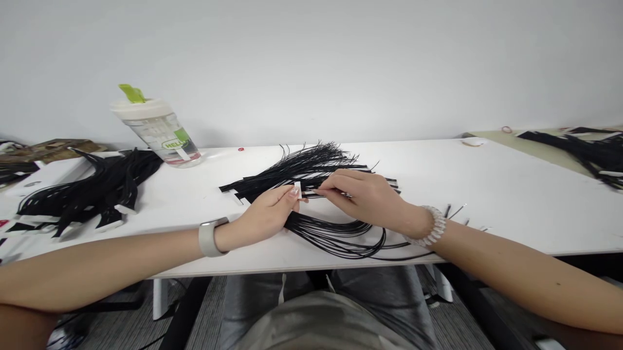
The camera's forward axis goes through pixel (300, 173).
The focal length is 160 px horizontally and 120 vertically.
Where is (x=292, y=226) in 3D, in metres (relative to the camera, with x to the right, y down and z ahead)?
(-0.010, 0.092, 0.208)

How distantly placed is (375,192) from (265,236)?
14.0 centimetres

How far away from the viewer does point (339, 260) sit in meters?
0.20

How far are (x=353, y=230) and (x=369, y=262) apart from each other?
0.158ft

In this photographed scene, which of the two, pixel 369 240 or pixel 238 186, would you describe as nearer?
pixel 369 240

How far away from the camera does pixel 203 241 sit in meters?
0.18

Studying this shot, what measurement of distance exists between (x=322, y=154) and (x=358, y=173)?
23.7cm

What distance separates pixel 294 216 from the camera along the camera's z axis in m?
0.22

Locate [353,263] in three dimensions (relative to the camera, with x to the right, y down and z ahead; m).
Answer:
(0.065, 0.147, 0.196)

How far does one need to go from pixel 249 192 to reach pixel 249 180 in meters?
0.04

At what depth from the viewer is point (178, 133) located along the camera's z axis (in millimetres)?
348

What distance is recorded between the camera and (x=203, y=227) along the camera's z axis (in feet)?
0.60

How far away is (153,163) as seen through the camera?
1.306ft

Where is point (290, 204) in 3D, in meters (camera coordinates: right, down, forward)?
(-0.013, 0.053, 0.206)

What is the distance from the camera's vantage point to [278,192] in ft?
0.71

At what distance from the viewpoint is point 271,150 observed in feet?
1.53

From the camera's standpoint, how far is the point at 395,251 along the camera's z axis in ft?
0.67

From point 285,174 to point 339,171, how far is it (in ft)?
0.53

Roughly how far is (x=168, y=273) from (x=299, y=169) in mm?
281
